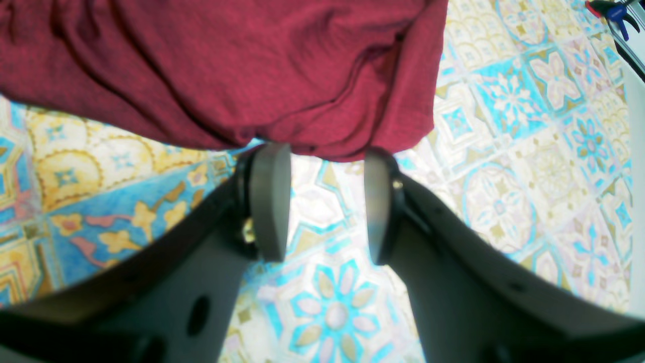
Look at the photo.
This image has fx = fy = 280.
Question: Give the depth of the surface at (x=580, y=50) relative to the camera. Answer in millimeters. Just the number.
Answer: 362

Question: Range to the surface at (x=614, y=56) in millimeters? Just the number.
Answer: 393

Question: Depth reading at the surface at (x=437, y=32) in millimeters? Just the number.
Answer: 263

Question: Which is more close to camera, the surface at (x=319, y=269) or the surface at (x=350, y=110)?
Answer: surface at (x=319, y=269)

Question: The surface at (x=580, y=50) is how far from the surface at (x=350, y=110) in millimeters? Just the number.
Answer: 372

